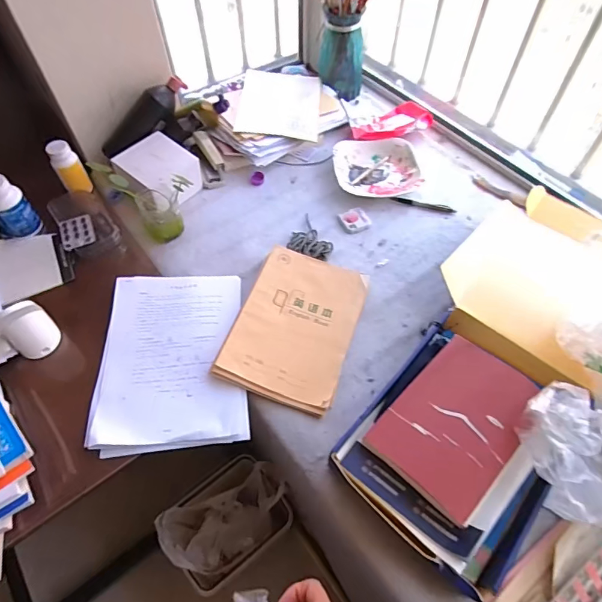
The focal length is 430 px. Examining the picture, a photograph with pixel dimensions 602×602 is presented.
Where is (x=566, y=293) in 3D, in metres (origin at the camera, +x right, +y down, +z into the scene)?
(0.376, -0.011, 0.608)

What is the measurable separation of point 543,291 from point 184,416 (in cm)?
55.1

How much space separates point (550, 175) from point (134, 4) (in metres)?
0.895

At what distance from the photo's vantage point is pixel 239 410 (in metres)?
0.630

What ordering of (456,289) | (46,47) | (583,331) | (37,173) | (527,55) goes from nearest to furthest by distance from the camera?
(583,331) → (456,289) → (46,47) → (527,55) → (37,173)

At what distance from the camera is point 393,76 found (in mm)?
1097

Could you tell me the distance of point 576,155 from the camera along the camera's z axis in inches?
34.34

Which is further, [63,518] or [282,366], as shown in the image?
[63,518]

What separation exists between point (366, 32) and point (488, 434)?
104.7 centimetres

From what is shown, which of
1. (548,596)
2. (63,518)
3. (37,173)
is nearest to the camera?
(548,596)

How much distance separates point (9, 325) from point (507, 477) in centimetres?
71.5

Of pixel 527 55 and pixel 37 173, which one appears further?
pixel 37 173

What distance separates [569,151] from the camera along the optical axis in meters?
0.879

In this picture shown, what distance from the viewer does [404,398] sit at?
58.6 cm

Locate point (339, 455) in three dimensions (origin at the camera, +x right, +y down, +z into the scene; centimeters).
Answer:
(5.1, 20.4, 56.7)

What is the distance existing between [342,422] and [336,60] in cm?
81.9

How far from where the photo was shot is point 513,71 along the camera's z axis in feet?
2.856

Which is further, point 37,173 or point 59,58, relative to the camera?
point 37,173

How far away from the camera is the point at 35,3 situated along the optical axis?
713 mm

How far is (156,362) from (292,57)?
0.888 meters

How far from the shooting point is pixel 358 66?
1016 mm

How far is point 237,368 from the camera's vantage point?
64.4 centimetres

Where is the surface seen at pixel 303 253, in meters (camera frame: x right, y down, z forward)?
(0.004, -0.086, 0.786)
